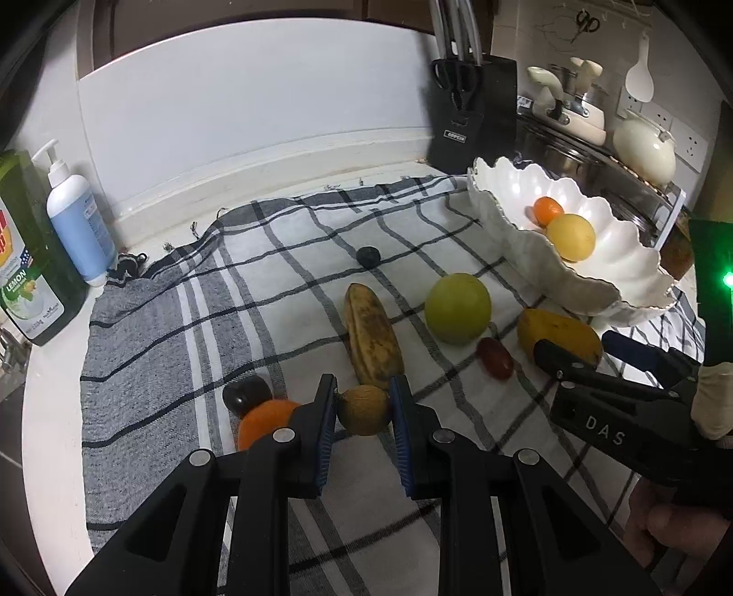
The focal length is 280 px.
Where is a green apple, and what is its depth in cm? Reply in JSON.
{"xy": [457, 308], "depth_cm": 17.5}
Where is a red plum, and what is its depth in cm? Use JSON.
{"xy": [495, 358], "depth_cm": 17.4}
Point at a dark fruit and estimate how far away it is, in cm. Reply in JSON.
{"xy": [245, 394], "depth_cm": 14.2}
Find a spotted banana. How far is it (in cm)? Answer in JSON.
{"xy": [374, 342], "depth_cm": 16.6}
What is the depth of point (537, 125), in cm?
39.1
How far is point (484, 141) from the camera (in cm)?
35.8
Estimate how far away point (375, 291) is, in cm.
22.8
